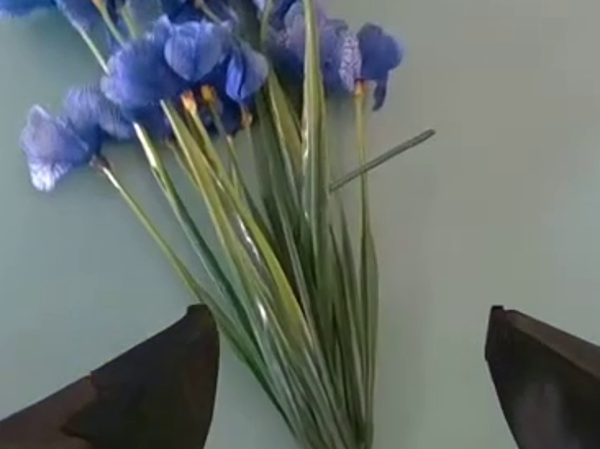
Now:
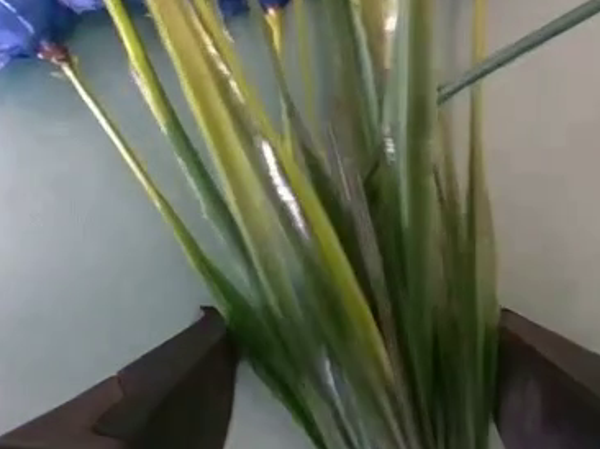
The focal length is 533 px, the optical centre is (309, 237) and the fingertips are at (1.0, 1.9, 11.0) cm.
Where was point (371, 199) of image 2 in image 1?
[296, 239]
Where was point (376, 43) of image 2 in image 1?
[295, 161]
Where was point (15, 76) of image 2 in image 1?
[74, 176]
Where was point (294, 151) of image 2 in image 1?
[251, 216]
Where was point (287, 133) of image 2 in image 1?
[246, 207]
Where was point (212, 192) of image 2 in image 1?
[201, 244]
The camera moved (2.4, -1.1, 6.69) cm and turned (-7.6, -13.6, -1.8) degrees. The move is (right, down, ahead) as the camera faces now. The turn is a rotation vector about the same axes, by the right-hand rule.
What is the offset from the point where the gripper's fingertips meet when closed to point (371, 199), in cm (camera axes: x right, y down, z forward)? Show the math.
In image 1: (296, 239)
Lens distortion: small
With the camera's turn undone = (296, 239) rotated by (7.6, 13.6, 1.8) degrees = (426, 168)
Parallax in x = 426 − 371 = 55 px
Pixels from centre = 426 − 309 = 117 px
Depth = (focal length × move right − pixels from centre × move ahead) ÷ parallax = (533 × 2.4 − 117 × 6.69) ÷ 55 = (1279.2 − 782.73) ÷ 55 = 496.47 ÷ 55 = 9.0 cm
Right of the camera = (x − centre x) × depth ÷ focal length = (371 − 309) × 9.0 ÷ 533 = 1.0 cm
Down from the camera = (y − centre y) × depth ÷ focal length = (199 − 237) × 9.0 ÷ 533 = -0.6 cm
From the fingertips = (right, down, depth) − fingertips = (1.0, -0.6, 9.0) − (1.0, 1.9, 11.0) = (0.0, -2.5, -2.0) cm
Is that point where the fingertips would close? no
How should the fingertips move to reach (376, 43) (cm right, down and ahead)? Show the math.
In image 1: (295, 161)
Lens distortion: small
With the camera's turn undone = (295, 161) rotated by (7.6, 13.6, 1.8) degrees = (429, 86)
Parallax in x = 429 − 376 = 53 px
Pixels from centre = 429 − 309 = 120 px
Depth = (focal length × move right − pixels from centre × move ahead) ÷ parallax = (533 × 2.4 − 120 × 6.69) ÷ 53 = (1279.2 − 802.8) ÷ 53 = 476.4 ÷ 53 = 9.0 cm
Right of the camera = (x − centre x) × depth ÷ focal length = (376 − 309) × 9.0 ÷ 533 = 1.1 cm
Down from the camera = (y − centre y) × depth ÷ focal length = (43 − 237) × 9.0 ÷ 533 = -3.3 cm
From the fingertips = (right, down, depth) − fingertips = (1.1, -3.3, 9.0) − (1.0, 1.9, 11.0) = (0.1, -5.2, -2.0) cm
Is that point where the fingertips would close? no
